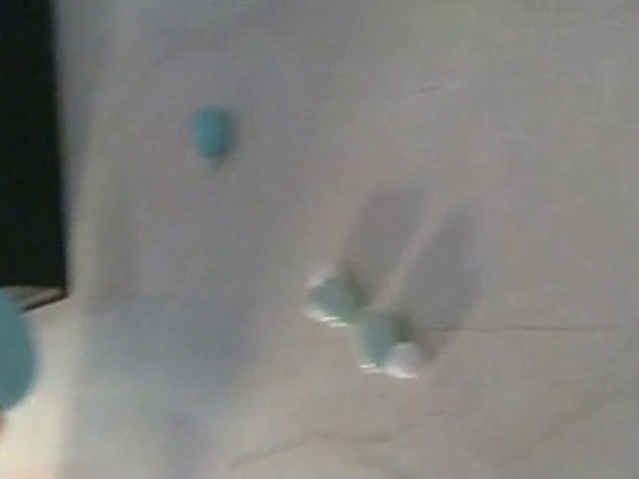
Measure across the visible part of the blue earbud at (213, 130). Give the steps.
True size: about 2.5 cm
Edge pixels: (213, 106), (213, 164)
Size in pixels = 164 - 106 = 58 px
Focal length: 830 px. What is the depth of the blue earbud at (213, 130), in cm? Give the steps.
Depth = focal length * true size / size in pixels = 830 * 2.5 / 58 = 35.8 cm
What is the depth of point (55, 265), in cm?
47.8
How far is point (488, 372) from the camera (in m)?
0.260
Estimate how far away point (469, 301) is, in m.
0.266
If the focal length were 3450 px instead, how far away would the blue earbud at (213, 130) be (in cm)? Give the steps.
Depth = focal length * true size / size in pixels = 3450 * 2.5 / 58 = 148.7 cm
